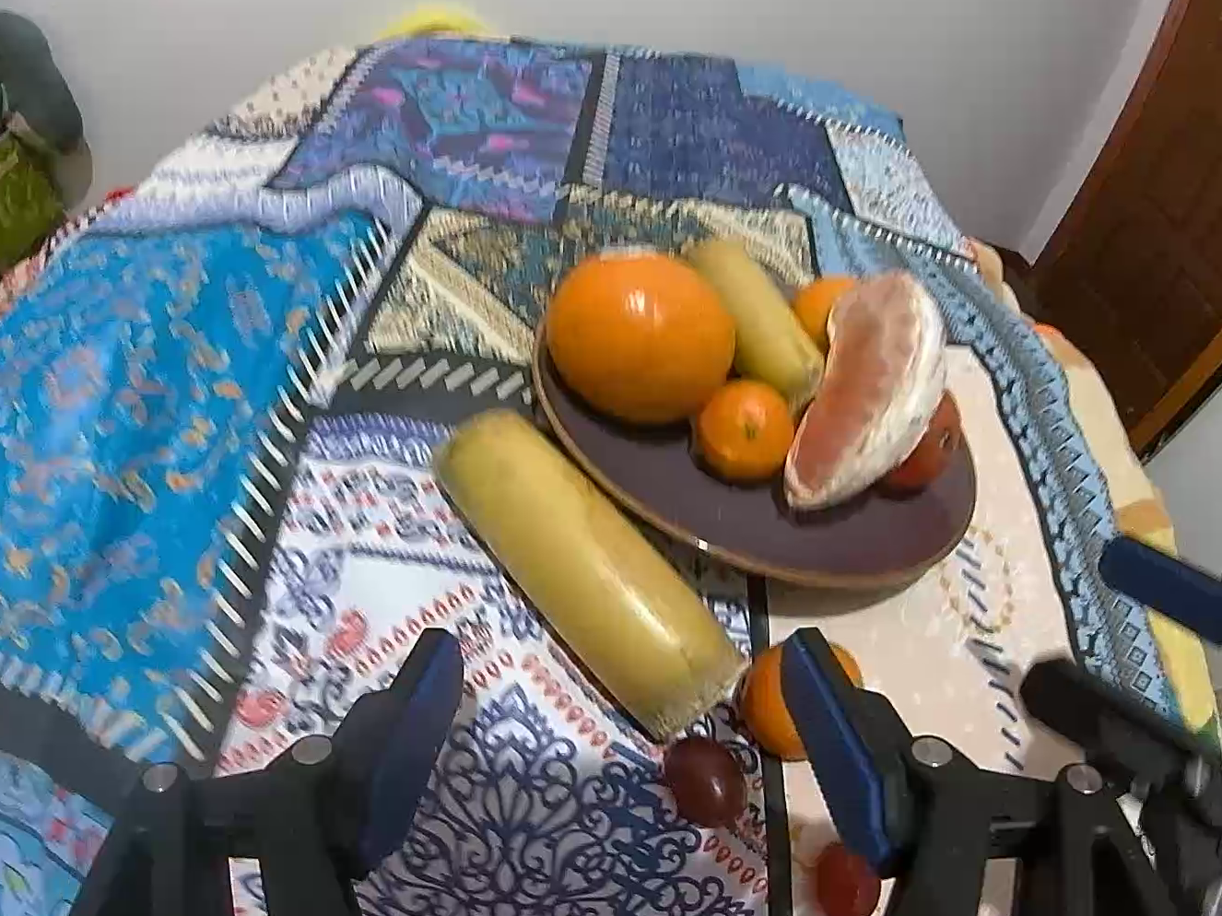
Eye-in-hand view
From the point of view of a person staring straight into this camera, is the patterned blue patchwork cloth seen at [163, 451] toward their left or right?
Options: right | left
right

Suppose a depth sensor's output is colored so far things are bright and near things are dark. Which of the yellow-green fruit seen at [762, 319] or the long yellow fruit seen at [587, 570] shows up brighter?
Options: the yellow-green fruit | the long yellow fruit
the yellow-green fruit

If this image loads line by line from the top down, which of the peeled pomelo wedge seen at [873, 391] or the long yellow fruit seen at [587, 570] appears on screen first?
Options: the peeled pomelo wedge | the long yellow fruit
the peeled pomelo wedge

